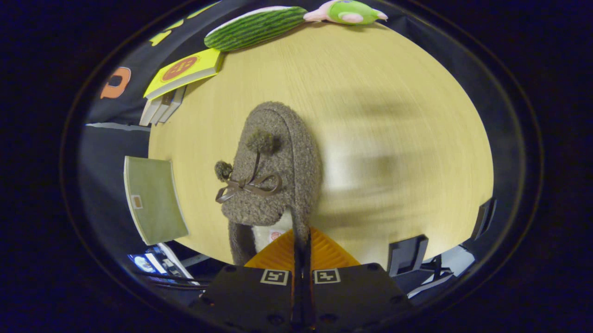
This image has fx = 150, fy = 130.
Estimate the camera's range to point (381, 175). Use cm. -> approximately 17.9 cm
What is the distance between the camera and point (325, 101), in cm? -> approximately 19.9 cm
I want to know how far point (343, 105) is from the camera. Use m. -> approximately 0.190 m
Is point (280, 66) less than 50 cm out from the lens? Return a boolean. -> true
